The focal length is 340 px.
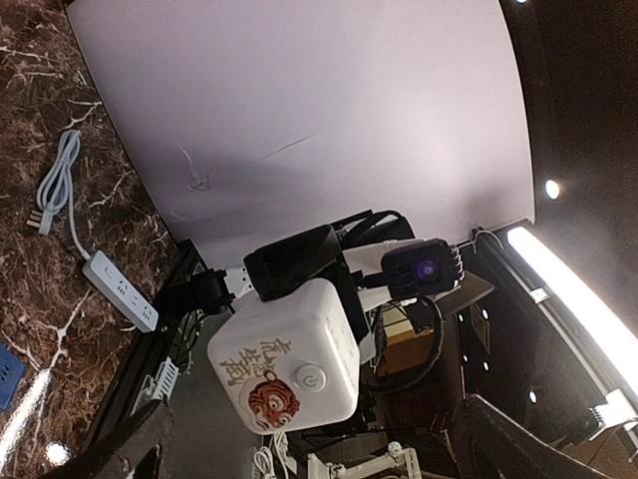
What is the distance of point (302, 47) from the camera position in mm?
656

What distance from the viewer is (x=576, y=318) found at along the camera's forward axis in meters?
0.457

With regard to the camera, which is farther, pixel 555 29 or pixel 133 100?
pixel 555 29

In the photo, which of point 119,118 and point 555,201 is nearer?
point 119,118

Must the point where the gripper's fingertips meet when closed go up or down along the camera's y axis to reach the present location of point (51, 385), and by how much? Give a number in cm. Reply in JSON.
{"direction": "down", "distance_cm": 13.3}

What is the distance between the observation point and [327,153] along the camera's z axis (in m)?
0.764

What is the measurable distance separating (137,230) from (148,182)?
0.189m

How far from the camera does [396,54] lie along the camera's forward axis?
662 millimetres

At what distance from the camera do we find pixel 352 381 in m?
0.144

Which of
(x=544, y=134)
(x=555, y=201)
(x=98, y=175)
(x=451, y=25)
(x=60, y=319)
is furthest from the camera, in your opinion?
(x=555, y=201)

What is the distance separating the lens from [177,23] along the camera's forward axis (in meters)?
0.619

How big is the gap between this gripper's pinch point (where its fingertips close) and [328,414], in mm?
52

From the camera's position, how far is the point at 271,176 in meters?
0.787

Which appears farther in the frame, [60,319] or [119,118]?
[119,118]

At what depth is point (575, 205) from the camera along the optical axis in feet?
6.732

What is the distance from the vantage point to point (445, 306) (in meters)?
0.803

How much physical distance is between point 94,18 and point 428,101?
32.70 inches

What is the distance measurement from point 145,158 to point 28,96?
360mm

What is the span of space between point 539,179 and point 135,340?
2.793m

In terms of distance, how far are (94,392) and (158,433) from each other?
449 millimetres

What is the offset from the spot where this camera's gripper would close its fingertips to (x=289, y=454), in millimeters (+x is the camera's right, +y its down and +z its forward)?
(-67, 607, 826)

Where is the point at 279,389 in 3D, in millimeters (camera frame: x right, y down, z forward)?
(-13, 65, 139)

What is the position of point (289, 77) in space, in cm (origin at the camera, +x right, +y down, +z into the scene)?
(-4.5, -35.4, 68.5)

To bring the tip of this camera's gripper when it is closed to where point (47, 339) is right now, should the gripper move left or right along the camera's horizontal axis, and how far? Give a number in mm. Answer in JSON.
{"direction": "left", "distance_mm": 355}

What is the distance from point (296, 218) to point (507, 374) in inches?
162.21

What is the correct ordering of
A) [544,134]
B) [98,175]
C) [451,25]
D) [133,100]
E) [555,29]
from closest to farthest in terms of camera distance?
[98,175] < [451,25] < [133,100] < [555,29] < [544,134]

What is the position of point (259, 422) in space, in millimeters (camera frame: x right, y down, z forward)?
(-24, 85, 144)
